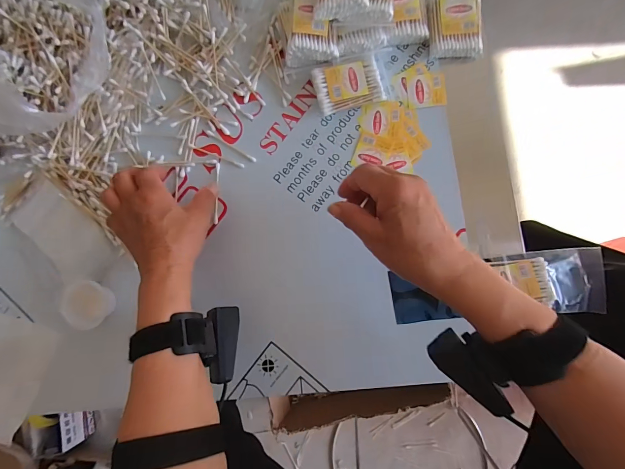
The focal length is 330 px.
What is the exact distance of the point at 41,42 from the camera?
384 millimetres

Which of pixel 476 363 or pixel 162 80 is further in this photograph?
pixel 162 80

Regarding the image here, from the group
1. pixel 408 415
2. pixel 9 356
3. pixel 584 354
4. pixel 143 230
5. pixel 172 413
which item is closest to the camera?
pixel 584 354

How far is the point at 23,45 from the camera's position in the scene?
39.3 cm

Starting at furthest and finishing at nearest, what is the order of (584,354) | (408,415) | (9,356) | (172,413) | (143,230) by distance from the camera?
(408,415), (9,356), (143,230), (172,413), (584,354)

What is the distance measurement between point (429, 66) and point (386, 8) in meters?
0.080

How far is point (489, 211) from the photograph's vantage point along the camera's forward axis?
1.201 feet

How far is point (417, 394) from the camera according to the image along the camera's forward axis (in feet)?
2.003

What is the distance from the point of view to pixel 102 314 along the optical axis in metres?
0.376

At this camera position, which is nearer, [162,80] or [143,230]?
[143,230]

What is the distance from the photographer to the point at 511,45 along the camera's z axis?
971mm

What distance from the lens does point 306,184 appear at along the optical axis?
1.285ft

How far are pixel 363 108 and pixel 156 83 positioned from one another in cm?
25.6

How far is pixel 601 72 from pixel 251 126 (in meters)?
0.934

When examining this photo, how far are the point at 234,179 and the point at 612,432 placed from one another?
386 mm

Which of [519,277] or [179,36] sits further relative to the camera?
[179,36]

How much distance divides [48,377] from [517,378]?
49.5 centimetres

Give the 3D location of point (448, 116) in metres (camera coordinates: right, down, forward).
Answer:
(0.156, -0.136, 0.381)

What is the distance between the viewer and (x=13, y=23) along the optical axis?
0.378 metres

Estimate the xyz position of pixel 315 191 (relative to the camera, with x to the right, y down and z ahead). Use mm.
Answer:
(4, -51, 391)

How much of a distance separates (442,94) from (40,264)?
524 millimetres

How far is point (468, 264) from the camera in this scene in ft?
0.808

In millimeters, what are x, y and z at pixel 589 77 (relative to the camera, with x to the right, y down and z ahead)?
(689, -391, 827)
